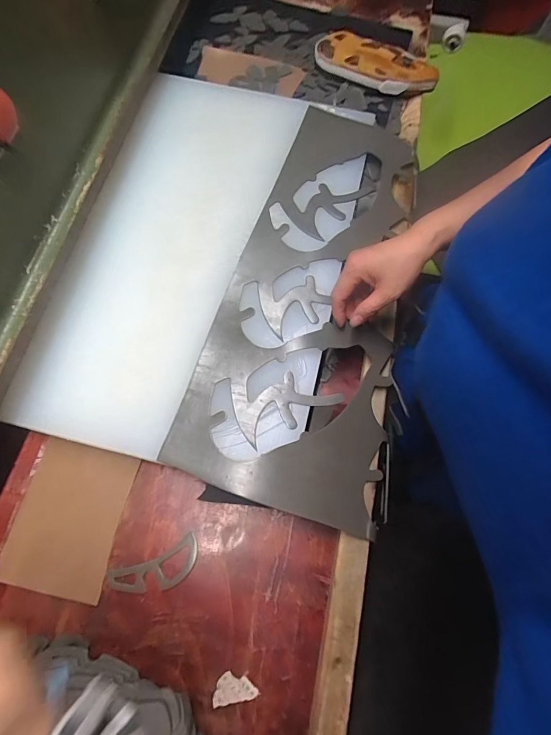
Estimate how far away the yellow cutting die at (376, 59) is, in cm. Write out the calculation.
Edges: (316, 42), (435, 87)
True span ~ 22.1 cm
Apparent span = sqrt((435 - 316)**2 + (87 - 42)**2) = 127 px
Focal length ~ 390 px
Depth = focal length * true span / apparent span = 390 * 22.1 / 127 = 67.9 cm
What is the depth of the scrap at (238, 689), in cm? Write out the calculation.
Edges: (212, 694), (259, 694)
True span ~ 4.8 cm
Apparent span = 259 - 212 = 47 px
Depth = focal length * true span / apparent span = 390 * 4.8 / 47 = 39.8 cm
